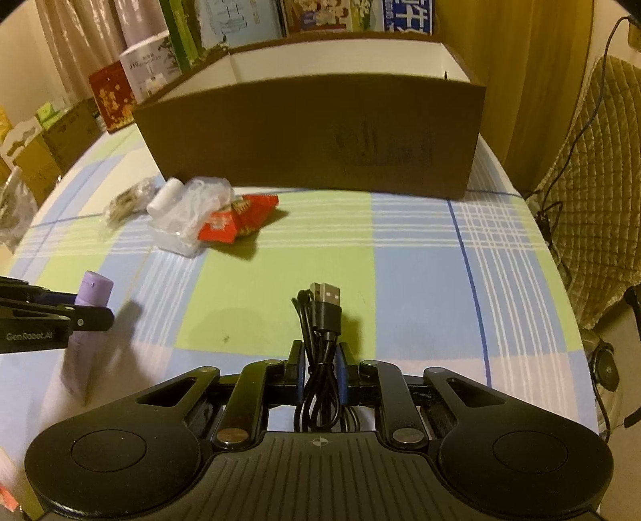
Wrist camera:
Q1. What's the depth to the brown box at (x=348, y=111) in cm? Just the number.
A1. 21.3

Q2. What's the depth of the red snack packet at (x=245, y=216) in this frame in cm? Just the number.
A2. 25.6

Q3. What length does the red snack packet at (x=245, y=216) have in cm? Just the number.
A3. 8.0

